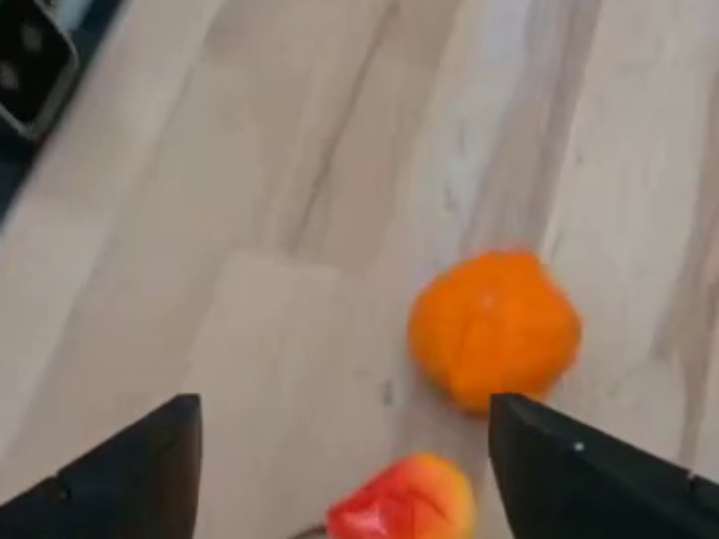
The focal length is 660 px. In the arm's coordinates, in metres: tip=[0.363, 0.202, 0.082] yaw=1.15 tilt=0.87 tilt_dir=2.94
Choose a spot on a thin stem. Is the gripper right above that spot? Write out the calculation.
Thin stem: pixel (304, 535)
Going straight down, the gripper lands at: (381, 486)
Error right in the image ≈ -0.023 m
Error up in the image ≈ -0.007 m
Image right, in the arm's axes = (cos(yaw), sin(yaw)) = (cos(1.15), sin(1.15)) = (0.408, 0.913)
Image up, in the arm's axes = (-sin(yaw), cos(yaw)) = (-0.913, 0.408)
Move = error right × image right + error up × image up = -0.023 × (0.408, 0.913) + (-0.007) × (-0.913, 0.408) = (-0.003, -0.024) m
Target = tip + move = (0.363, 0.202) + (-0.003, -0.024) = (0.360, 0.178) m
Length of the move = √((-0.003)² + (-0.024)²) = 0.024 m
Lined up (within 0.02 m)? 0.024 ≥ 0.02, so no
